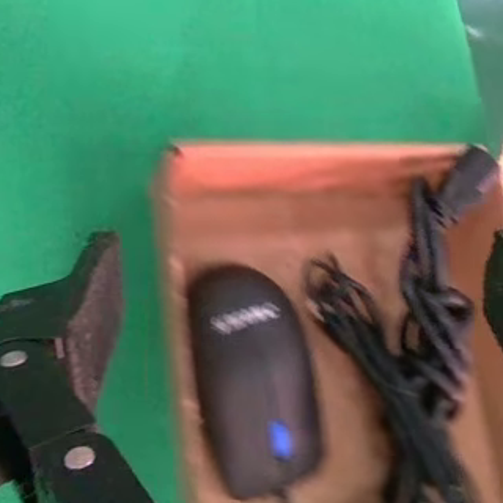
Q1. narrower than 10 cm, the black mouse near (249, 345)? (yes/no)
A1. Yes

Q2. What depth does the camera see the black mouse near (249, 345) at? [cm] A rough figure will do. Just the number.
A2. 29

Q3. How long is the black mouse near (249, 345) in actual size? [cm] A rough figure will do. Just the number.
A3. 10

